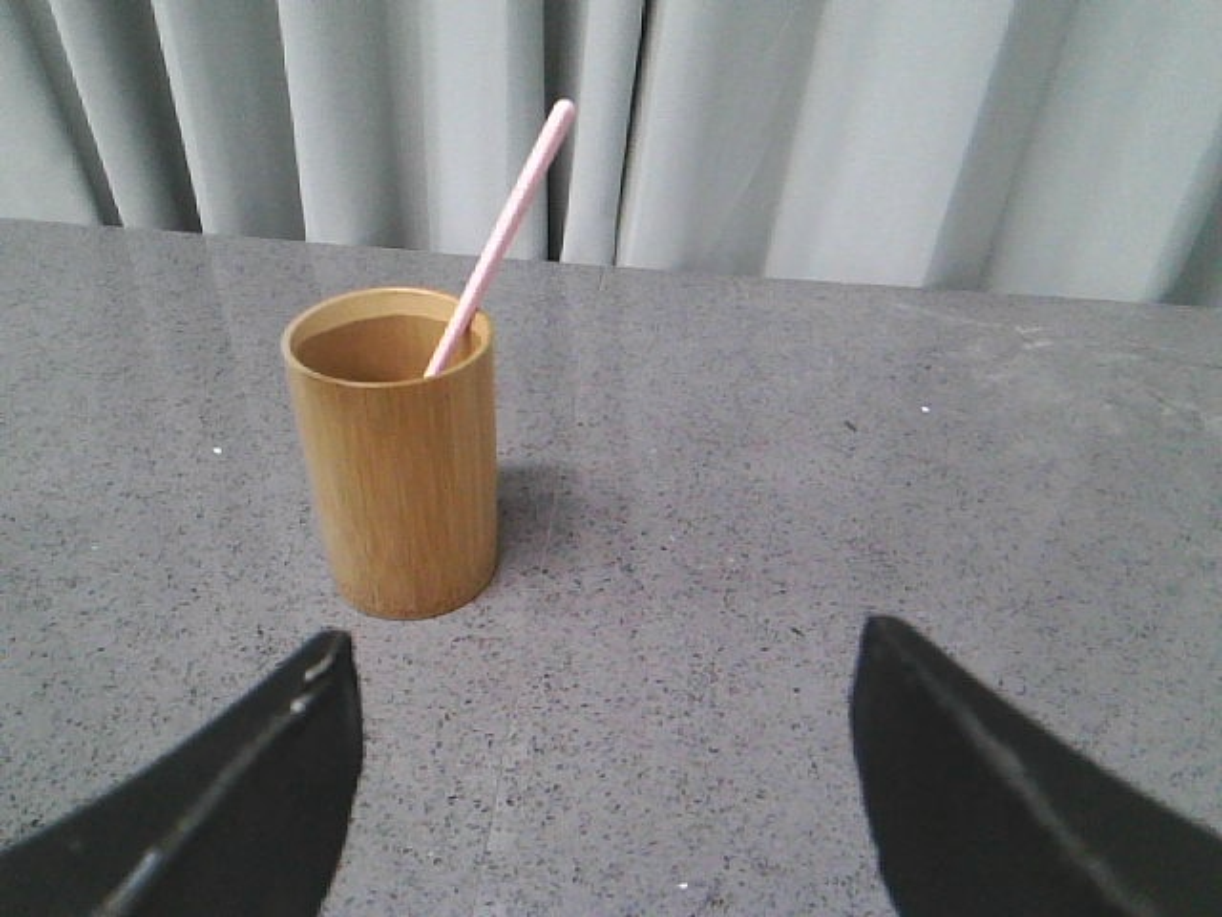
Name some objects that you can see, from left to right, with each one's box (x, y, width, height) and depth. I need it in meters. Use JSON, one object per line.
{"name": "brown cup", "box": [281, 288, 215, 331], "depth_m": 0.370}
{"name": "pink straw", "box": [424, 99, 151, 279], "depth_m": 0.375}

